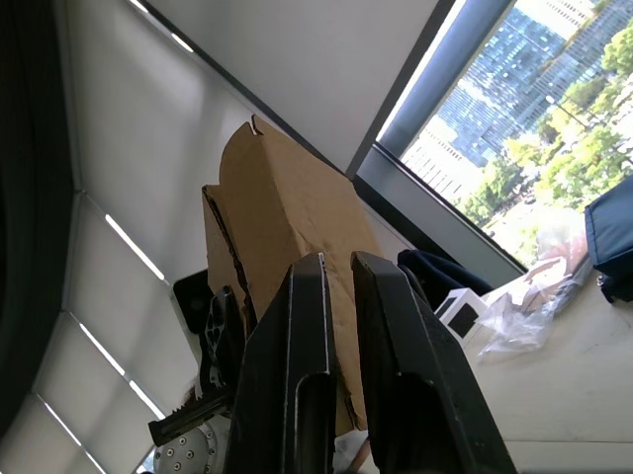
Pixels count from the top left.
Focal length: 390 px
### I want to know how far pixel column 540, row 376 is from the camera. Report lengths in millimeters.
442 millimeters

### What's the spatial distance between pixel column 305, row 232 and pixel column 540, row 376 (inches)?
17.6 inches

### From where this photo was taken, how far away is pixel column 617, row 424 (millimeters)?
310 millimeters

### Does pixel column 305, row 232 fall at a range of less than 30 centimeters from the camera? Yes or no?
Yes

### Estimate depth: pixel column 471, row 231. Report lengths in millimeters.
1077 millimeters

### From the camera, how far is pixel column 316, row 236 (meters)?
0.127 meters

